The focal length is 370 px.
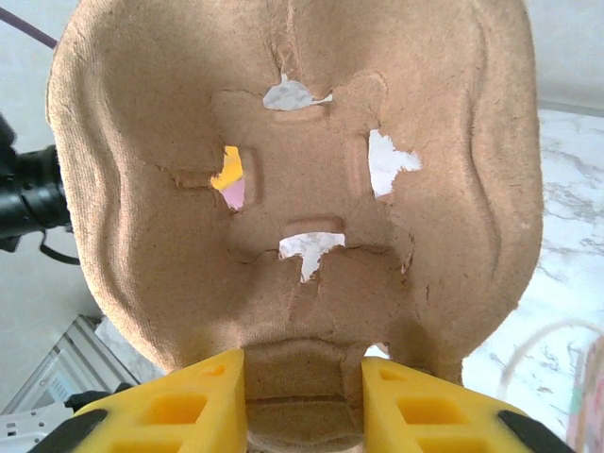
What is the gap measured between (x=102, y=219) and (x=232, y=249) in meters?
0.039

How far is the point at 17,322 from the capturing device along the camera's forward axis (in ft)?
2.215

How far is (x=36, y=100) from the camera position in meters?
0.574

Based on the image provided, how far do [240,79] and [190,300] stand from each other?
2.41 inches

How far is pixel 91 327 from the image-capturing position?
0.737 m

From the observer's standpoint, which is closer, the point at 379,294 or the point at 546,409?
the point at 379,294

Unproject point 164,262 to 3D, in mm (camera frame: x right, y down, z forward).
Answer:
(-35, 9, 95)

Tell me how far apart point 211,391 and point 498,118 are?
0.079 metres

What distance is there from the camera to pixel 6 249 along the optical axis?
0.281 meters

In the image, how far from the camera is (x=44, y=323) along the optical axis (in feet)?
2.342

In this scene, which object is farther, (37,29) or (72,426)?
(37,29)

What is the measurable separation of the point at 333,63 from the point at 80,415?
0.092 metres

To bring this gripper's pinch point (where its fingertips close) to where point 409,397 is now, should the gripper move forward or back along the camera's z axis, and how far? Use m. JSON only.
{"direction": "back", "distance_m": 0.024}

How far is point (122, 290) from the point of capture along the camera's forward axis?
0.089 meters

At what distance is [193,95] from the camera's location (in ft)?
0.332

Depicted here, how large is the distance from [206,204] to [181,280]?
24 millimetres

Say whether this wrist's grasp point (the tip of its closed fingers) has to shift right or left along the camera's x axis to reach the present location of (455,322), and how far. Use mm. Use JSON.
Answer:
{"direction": "right", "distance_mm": 34}

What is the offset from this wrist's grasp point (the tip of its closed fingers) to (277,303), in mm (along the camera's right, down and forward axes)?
(-7, -17, 3)

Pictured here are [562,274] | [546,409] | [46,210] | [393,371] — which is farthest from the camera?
[562,274]

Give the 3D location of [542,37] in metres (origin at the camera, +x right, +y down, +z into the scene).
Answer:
(0.332, -0.266, 0.509)

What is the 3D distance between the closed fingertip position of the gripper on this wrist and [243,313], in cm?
2.1

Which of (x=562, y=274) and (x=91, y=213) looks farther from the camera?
(x=562, y=274)

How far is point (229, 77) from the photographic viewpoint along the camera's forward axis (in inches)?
3.97

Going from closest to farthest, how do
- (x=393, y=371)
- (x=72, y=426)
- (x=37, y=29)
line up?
(x=72, y=426)
(x=393, y=371)
(x=37, y=29)

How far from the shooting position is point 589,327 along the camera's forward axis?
1.397 feet

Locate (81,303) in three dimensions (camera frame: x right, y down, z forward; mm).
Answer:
(-453, 152, 758)
